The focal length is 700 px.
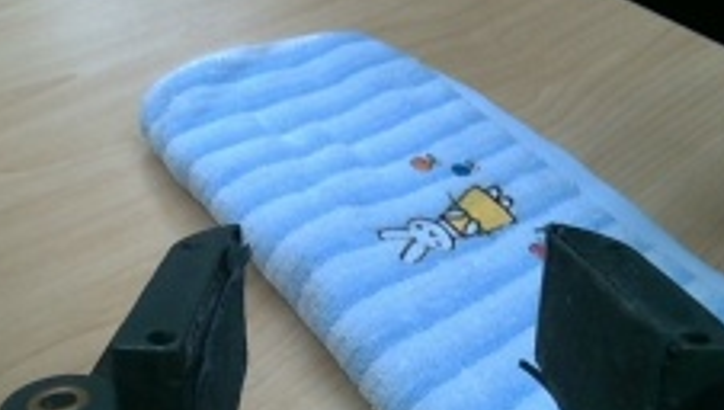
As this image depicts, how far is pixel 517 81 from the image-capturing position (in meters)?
0.369

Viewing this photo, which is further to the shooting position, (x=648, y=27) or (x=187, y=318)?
(x=648, y=27)

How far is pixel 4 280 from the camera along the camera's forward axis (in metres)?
0.247

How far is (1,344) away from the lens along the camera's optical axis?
22.7 centimetres

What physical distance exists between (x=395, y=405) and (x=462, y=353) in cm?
2.8

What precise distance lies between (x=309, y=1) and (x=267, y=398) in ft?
0.871

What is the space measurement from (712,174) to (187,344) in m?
0.311

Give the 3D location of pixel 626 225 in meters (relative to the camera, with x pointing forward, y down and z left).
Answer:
(0.271, 0.008, -0.100)

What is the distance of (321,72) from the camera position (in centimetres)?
32.3

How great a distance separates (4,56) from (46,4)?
0.179 feet

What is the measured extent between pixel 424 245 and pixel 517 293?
3.6 centimetres

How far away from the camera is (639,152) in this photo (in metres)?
0.333

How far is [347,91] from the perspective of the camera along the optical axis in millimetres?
316

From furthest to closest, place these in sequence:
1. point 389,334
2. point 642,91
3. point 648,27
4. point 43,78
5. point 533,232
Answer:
1. point 648,27
2. point 642,91
3. point 43,78
4. point 533,232
5. point 389,334

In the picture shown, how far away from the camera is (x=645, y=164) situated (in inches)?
12.87

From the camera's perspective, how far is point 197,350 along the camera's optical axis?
0.075 meters

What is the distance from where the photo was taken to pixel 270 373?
22.9 centimetres

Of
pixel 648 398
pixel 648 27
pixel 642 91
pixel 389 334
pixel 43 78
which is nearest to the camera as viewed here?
pixel 648 398

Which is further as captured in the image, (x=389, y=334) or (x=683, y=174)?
(x=683, y=174)

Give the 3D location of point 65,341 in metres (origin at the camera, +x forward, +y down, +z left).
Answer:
(0.230, 0.047, 0.102)

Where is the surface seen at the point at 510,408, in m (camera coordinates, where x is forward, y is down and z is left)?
(0.210, 0.062, -0.045)

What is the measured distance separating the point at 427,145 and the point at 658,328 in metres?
0.225

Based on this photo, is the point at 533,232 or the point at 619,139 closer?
the point at 533,232
